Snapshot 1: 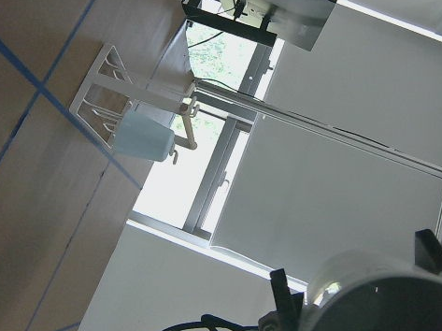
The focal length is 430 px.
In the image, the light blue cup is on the left.
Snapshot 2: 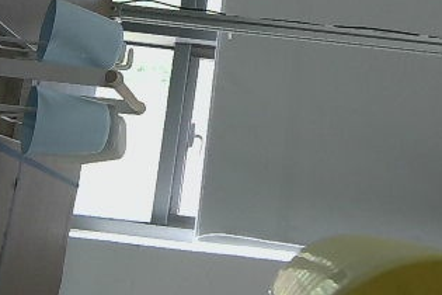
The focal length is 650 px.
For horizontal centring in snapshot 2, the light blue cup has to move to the right.
